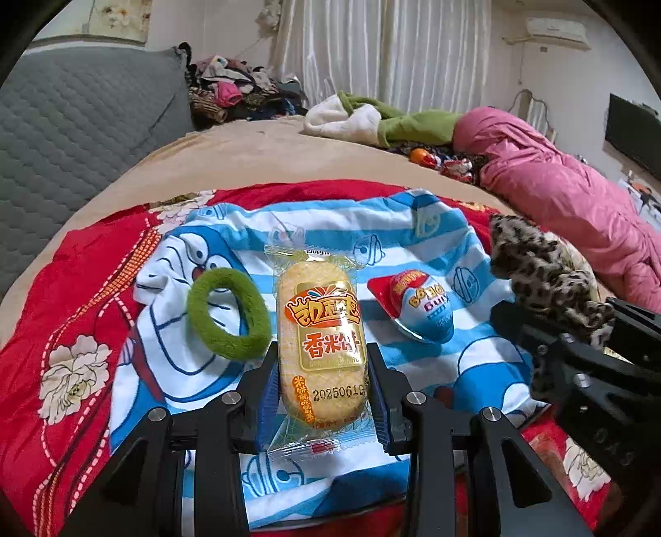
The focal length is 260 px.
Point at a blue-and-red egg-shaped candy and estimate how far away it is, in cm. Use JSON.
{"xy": [422, 308], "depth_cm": 17.1}
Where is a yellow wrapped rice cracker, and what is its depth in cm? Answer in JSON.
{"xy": [321, 343], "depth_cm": 10.3}
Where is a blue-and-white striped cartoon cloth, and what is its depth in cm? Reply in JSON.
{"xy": [314, 231], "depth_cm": 24.6}
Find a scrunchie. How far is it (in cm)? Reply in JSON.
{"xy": [541, 269], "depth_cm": 8.4}
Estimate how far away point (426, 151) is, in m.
0.650
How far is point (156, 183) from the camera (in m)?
0.449
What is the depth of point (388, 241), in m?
0.272
